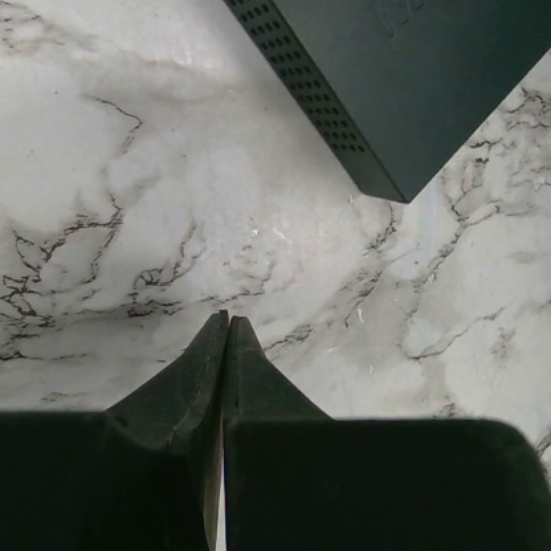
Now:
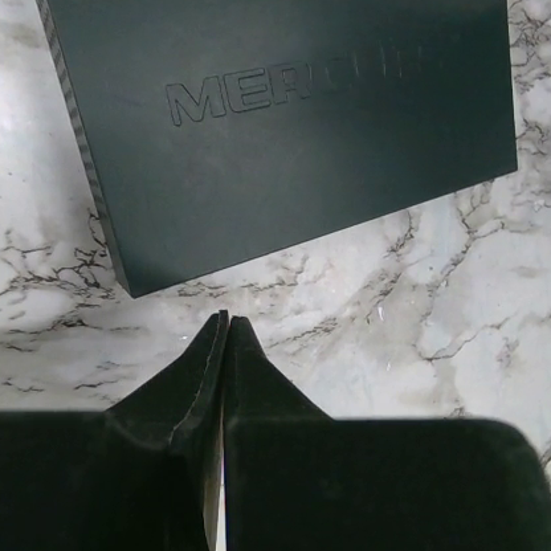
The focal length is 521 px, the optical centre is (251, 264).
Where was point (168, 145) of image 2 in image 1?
moved
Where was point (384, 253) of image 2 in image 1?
[363, 251]
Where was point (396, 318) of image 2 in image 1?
[378, 318]
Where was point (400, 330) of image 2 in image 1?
[383, 331]
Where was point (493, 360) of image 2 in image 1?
[487, 353]
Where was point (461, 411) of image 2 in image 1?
[452, 407]
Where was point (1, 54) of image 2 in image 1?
out of view
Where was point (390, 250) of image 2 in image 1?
[369, 248]
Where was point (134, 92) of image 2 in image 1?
moved
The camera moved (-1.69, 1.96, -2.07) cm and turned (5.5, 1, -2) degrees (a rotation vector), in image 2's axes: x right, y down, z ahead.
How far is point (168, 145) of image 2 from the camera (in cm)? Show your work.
In image 1: it moved, so can't triangulate
Depth ≈ 14.7 cm
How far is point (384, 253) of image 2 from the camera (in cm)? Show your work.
In image 1: (363, 251)
Lens distortion: small
Corrected for the turn = (363, 251) rotated by (-5.5, -1, 2) degrees = (353, 305)
Shift in y = 305 − 253 = 52 px
Pixels from centre = 305 − 264 = 41 px
Depth = (focal length × move down − pixels from centre × move ahead) ÷ shift = (521 × 1.96 − 41 × (-2.07)) ÷ 52 = (1021.16 − (-84.87)) ÷ 52 = 1106.03 ÷ 52 = 21.3 cm
